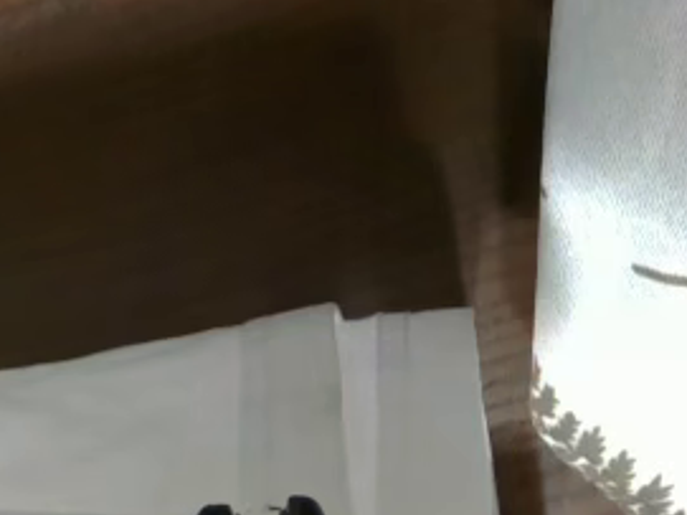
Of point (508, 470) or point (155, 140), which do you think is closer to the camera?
point (155, 140)

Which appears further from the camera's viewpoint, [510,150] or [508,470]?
[508,470]

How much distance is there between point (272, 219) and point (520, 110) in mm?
57

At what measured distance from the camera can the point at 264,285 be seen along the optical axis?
7.31 inches

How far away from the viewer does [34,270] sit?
0.603 ft

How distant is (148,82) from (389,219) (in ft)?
0.194

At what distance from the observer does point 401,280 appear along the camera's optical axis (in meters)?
0.186

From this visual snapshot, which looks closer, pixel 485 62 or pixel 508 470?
pixel 485 62

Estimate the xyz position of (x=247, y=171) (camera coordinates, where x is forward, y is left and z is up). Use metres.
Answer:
(0.177, 0.021, 0.019)

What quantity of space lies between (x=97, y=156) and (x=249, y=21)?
4.4 centimetres

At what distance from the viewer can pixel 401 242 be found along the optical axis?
0.183 m

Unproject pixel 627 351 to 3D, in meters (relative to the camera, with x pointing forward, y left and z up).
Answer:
(0.146, -0.048, -0.016)

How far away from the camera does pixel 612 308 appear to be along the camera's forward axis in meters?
0.144

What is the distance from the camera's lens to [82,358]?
0.191 meters

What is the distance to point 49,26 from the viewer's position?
167 mm

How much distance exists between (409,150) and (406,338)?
43mm

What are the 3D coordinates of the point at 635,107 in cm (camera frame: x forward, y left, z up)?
(12.6, -4.3, 2.2)

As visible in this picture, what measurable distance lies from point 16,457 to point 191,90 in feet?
0.320

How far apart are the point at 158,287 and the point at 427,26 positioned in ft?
0.267

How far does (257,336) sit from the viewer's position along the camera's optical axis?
0.619 ft

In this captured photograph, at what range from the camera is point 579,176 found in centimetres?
13.7
